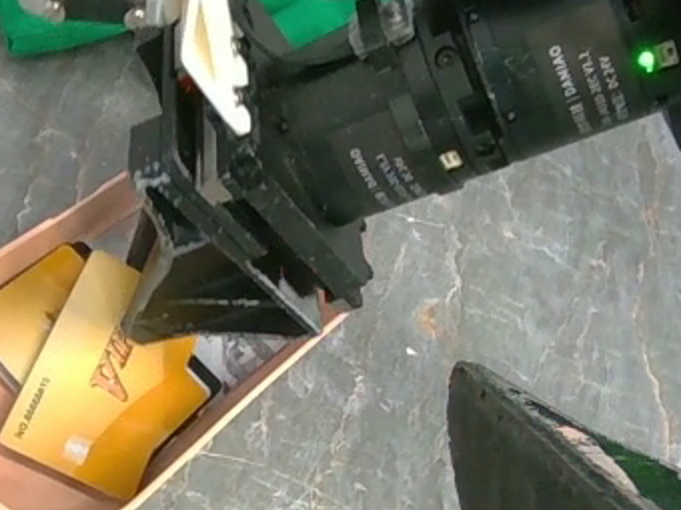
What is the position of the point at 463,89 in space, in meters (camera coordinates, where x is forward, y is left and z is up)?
(0.237, -0.031, 0.044)

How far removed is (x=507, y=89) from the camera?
0.233 metres

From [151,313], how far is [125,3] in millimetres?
132

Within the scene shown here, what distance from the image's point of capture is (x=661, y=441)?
1.499 ft

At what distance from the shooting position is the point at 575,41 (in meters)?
0.225

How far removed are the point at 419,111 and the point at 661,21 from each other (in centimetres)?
6.1

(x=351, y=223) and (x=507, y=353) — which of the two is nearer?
(x=351, y=223)

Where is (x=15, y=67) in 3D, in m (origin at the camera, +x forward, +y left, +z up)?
(0.384, 0.150, 0.087)

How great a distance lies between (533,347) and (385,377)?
0.089 m

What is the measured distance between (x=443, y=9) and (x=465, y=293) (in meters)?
0.226

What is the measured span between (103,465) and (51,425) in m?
0.024

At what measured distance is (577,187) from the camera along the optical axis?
516 millimetres

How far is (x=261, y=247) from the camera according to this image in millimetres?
260

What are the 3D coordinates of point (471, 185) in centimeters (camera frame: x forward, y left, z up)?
(48.0, -6.8, 3.7)

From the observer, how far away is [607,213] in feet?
1.696

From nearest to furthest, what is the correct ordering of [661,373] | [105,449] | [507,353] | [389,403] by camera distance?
[105,449] → [389,403] → [507,353] → [661,373]

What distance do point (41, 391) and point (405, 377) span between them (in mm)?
169

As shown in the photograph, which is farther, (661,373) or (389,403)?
(661,373)

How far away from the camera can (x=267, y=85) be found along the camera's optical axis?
249 mm

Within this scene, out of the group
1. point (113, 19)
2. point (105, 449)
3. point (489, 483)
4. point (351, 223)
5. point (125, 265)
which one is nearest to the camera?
point (489, 483)

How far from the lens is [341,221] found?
26.4cm

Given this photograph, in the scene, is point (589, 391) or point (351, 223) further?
point (589, 391)

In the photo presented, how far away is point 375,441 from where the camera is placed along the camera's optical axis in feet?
1.256
